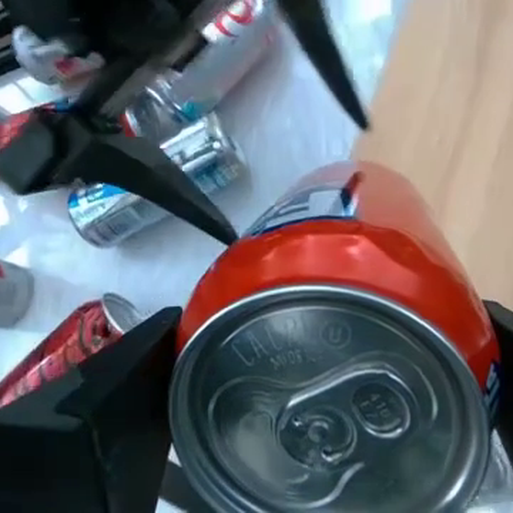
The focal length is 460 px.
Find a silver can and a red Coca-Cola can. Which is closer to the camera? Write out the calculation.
Silver can: at (331, 412), depth ~ 8.0 cm
Red Coca-Cola can: at (106, 318), depth ~ 30.3 cm
Comparison: 8.0 < 30.3
Closer: silver can
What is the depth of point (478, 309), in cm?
8.4
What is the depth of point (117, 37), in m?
0.18
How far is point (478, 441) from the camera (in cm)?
7.7
